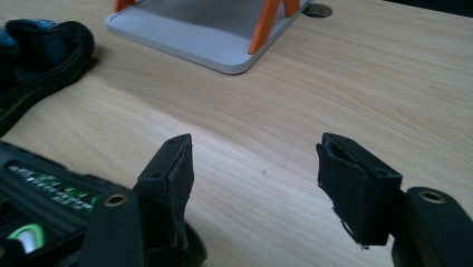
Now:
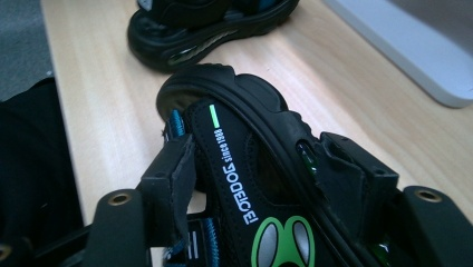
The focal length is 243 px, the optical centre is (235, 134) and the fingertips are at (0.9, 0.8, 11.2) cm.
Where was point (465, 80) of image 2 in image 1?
[239, 52]
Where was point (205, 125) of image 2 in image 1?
out of view
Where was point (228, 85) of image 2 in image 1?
out of view
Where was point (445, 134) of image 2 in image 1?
[239, 93]
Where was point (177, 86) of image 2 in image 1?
out of view
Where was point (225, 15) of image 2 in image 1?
[19, 78]
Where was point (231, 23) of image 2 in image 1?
[28, 83]
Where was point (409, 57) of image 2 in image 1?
[196, 52]
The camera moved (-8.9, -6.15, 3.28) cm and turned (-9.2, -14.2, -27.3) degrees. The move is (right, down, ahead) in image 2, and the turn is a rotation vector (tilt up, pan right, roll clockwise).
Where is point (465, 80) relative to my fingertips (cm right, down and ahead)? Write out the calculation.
Match in image 1: (239, 52)
Lens distortion: small
Without the rotation = (239, 52) rotated by (9.2, 14.2, 27.3) degrees = (354, 29)
Parallax in x = 354 - 465 = -111 px
Pixels from centre = 354 - 235 = 119 px
Depth = (focal length * move right - pixels from centre * move ahead) / parallax = (243 * (-8.9) - 119 * 3.28) / (-111) = (-2162.7 - 390.32) / (-111) = -2553.02 / (-111) = 23.0 cm
Right of the camera ≈ 22.0 cm
Down from the camera ≈ -5.1 cm
From the fingertips = (right, down, depth) - fingertips = (22.0, -5.1, 23.0) - (0.9, 0.8, 11.2) = (21.1, -5.9, 11.8) cm
If I closed now, would that point be between the fingertips? no
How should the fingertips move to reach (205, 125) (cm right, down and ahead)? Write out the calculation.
Match in image 1: out of view, so can't triangulate
Depth by eye ≈ 11.5 cm
Right of the camera = (x - centre x) * depth / focal length = (205 - 235) * 11.5 / 243 = -1.4 cm
Down from the camera = (y - centre y) * depth / focal length = (125 - 134) * 11.5 / 243 = -0.4 cm
From the fingertips = (right, down, depth) - fingertips = (-1.4, -0.4, 11.5) - (0.9, 0.8, 11.2) = (-2.3, -1.2, 0.3) cm
If I closed now, would that point be between the fingertips? maybe
